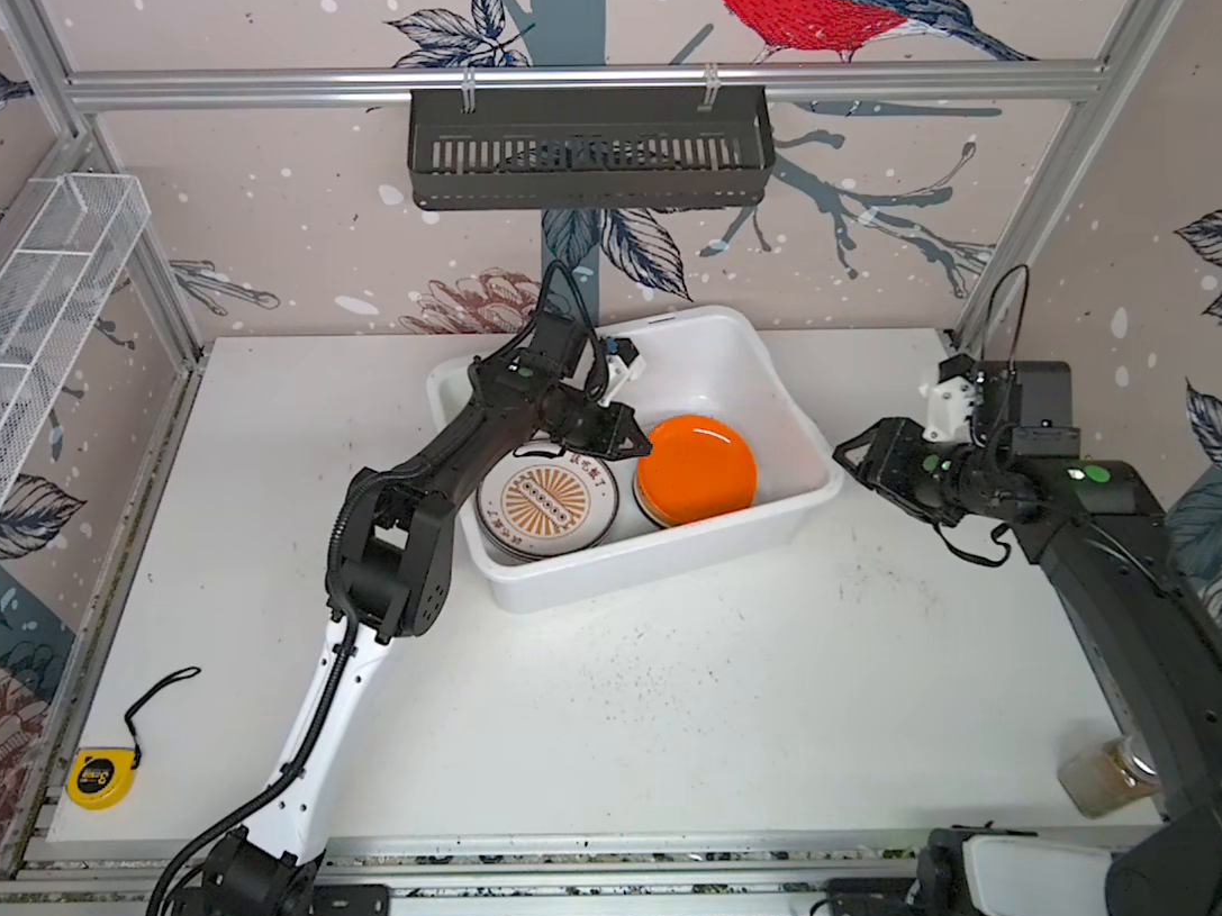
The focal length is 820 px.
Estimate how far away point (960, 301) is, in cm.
122.2
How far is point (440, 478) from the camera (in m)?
0.702
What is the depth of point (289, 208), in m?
1.097
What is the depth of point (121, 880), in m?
0.816
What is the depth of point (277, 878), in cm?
64.7
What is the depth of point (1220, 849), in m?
0.391
